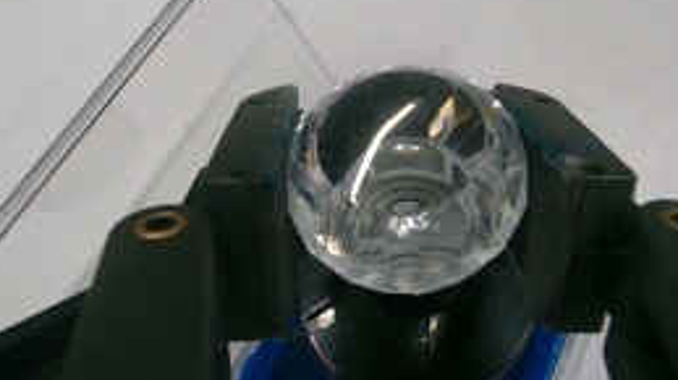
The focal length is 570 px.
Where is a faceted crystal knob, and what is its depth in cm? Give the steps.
Location: (407, 153)
Opposite edges: (289, 182), (524, 182)
Size in pixels = 524 - 289 = 235 px
Actual size ≈ 3.6 cm
Distance = focal length · actual size / size in pixels = 570 · 3.6 / 235 = 8.7 cm
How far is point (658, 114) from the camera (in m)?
0.212
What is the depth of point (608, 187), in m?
0.077
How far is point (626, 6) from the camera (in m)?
0.237
